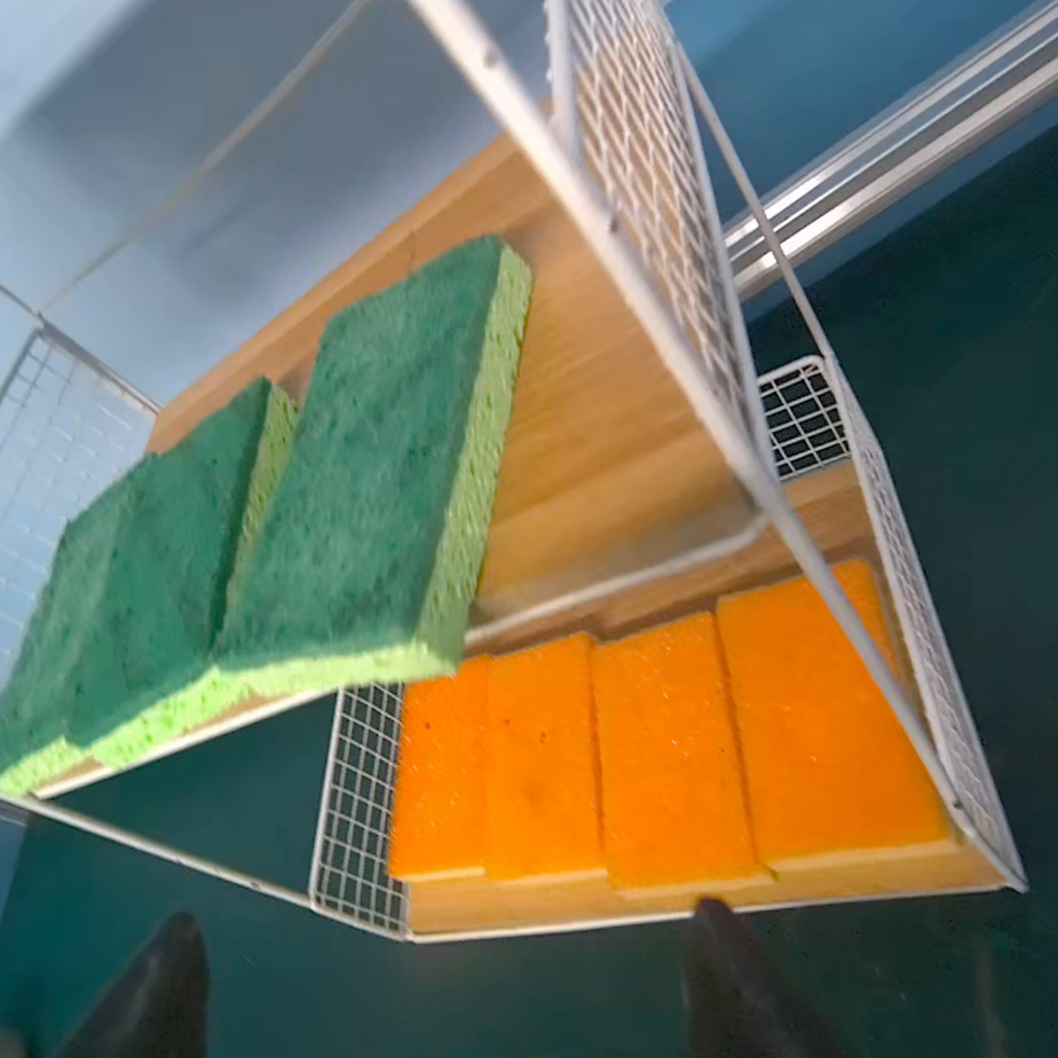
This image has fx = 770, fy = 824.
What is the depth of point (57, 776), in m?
0.281
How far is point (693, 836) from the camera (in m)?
0.342
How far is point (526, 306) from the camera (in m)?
0.223
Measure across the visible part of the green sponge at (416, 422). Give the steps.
Actual size ≈ 12.8 cm
Opposite edges: (325, 688), (479, 240)
Size in pixels = √((479 − 325)² + (688 − 240)²) = 474 px
